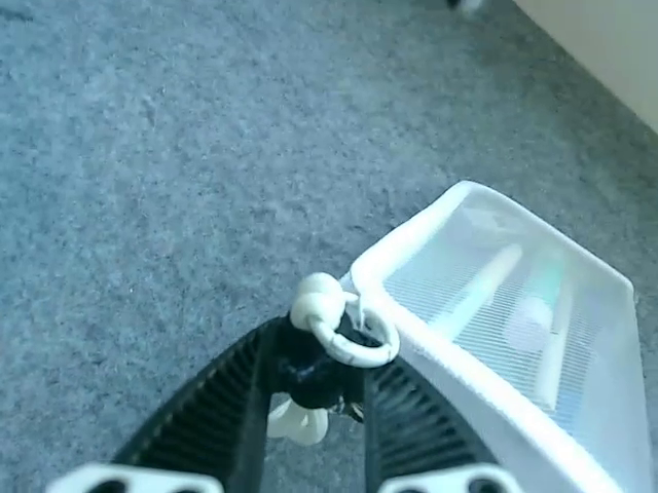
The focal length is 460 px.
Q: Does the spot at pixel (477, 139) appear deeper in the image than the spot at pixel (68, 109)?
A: yes
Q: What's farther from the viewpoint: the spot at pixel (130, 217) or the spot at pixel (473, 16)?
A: the spot at pixel (473, 16)
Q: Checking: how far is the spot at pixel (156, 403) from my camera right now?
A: 8.0 in
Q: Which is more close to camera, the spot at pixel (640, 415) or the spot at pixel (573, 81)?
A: the spot at pixel (640, 415)
